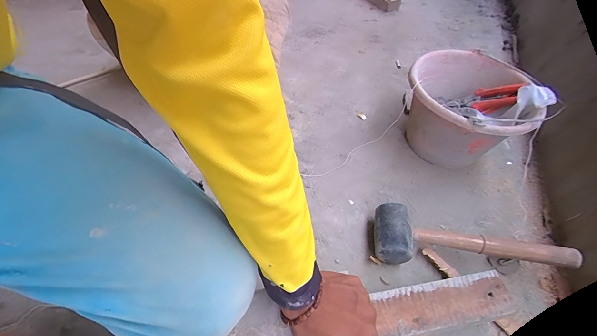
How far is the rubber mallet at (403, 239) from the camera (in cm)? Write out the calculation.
Edges: (374, 248), (582, 253)
Actual span ≈ 34.3 cm
Span in pixels = sqrt((582 - 374)^2 + (253 - 248)^2) = 208 px
Focal length ≈ 300 px
Distance = focal length * actual span / span in pixels = 300 * 34.3 / 208 = 49.5 cm
